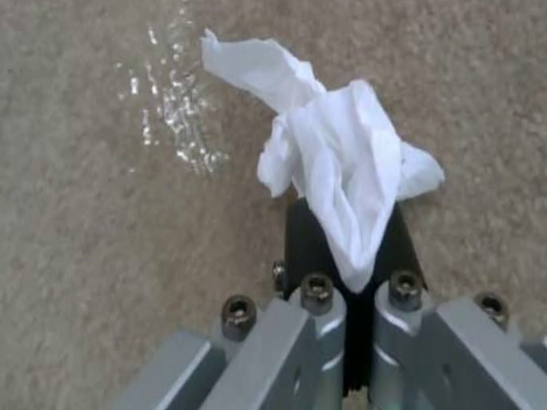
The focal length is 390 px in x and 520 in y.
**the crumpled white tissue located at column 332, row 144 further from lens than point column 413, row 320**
Yes.

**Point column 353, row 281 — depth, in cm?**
That's 10.1 cm.

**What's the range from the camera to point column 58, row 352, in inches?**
Somewhere near 6.4 in.

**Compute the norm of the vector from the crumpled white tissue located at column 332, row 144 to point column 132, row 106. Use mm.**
The distance is about 95 mm.

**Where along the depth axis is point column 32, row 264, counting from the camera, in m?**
Depth: 0.172 m.

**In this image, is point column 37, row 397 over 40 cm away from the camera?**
No.

